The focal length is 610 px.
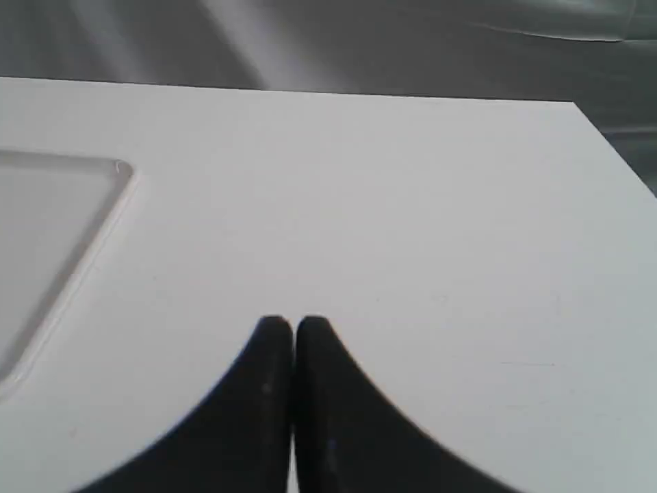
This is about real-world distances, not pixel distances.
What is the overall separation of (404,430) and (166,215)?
408 millimetres

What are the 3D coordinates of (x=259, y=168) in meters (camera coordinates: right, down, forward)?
(-0.062, -0.070, 0.542)

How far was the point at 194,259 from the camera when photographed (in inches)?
16.64

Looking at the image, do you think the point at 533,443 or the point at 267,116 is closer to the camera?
the point at 533,443

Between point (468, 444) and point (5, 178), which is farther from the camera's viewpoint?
point (5, 178)

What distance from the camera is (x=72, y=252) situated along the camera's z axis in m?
0.412

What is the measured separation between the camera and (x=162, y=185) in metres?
0.498

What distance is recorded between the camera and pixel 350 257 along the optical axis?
0.448m

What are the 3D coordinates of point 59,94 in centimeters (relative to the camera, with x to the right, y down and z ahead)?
(-27.9, -15.8, 62.0)

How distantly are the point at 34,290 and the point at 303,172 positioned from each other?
252mm

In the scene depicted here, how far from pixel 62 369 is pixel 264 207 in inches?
8.24

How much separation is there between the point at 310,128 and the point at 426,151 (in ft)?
0.388

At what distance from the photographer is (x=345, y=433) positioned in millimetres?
77

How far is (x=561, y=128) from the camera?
698 millimetres

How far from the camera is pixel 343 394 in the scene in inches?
3.46

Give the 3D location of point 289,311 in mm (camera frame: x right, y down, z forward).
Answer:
(-25, 41, 392)

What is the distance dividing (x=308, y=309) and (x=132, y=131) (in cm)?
28.7

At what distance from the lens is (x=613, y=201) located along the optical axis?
1.862ft

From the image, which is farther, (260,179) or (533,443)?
(260,179)

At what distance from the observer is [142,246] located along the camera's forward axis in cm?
42.7

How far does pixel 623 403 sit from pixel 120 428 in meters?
0.279
